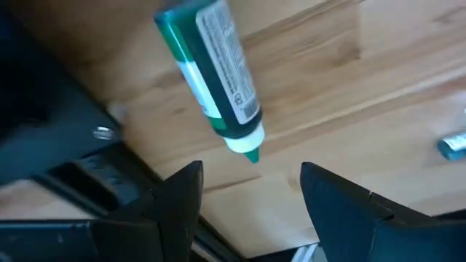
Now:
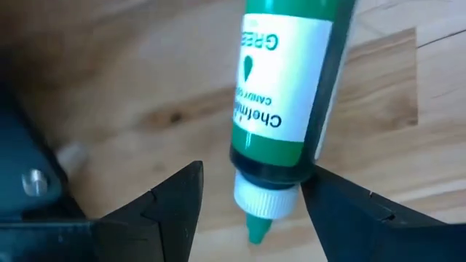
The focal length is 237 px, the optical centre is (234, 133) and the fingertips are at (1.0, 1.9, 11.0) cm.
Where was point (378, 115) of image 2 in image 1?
[330, 55]
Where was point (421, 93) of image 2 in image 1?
[362, 35]
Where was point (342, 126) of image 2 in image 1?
[302, 67]
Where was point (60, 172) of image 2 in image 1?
[115, 122]
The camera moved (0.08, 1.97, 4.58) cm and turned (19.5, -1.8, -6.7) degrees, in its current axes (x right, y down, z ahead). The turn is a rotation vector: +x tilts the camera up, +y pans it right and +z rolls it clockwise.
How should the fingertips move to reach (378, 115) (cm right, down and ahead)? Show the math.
In image 1: (330, 55)
Lens distortion: small
With the camera's turn undone = (330, 55) rotated by (-19.5, 1.8, 6.7) degrees = (338, 149)
Disparity in x = 338 − 378 = -40 px
Pixels from centre = 338 − 234 = 104 px
Depth = (focal length × move right − pixels from centre × move ahead) ÷ disparity = (237 × 0.08 − 104 × 4.58) ÷ (-40) = (18.96 − 476.32) ÷ (-40) = -457.36 ÷ (-40) = 11.4 cm
Right of the camera = (x − centre x) × depth ÷ focal length = (378 − 234) × 11.4 ÷ 237 = 6.9 cm
Down from the camera = (y − centre y) × depth ÷ focal length = (115 − 133) × 11.4 ÷ 237 = -0.9 cm
Offset = (right, down, depth) − fingertips = (6.9, -0.9, 11.4) − (1.0, 1.9, 11.0) = (5.9, -2.8, 0.4) cm
Is that point where the fingertips would close? no
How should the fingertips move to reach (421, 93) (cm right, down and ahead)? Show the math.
In image 1: (362, 35)
Lens distortion: small
With the camera's turn undone = (362, 35) rotated by (-19.5, 1.8, 6.7) degrees = (368, 135)
Disparity in x = 368 − 421 = -53 px
Pixels from centre = 368 − 234 = 134 px
Depth = (focal length × move right − pixels from centre × move ahead) ÷ disparity = (237 × 0.08 − 134 × 4.58) ÷ (-53) = (18.96 − 613.72) ÷ (-53) = -594.76 ÷ (-53) = 11.2 cm
Right of the camera ≈ 9.0 cm
Down from the camera ≈ -1.9 cm
Offset = (right, down, depth) − fingertips = (9.0, -1.9, 11.2) − (1.0, 1.9, 11.0) = (8.0, -3.8, 0.2) cm
Is that point where the fingertips would close? no
